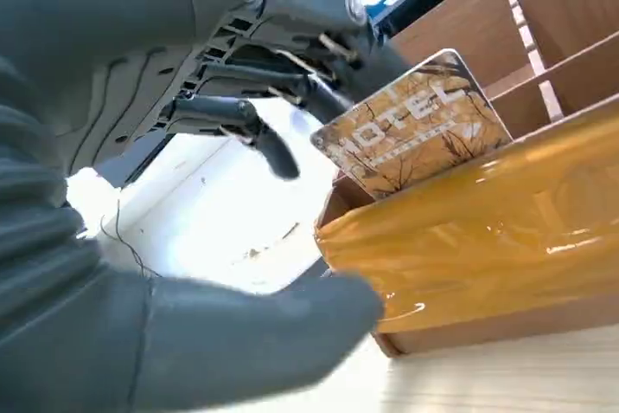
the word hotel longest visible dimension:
5 centimetres
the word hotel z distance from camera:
12 centimetres
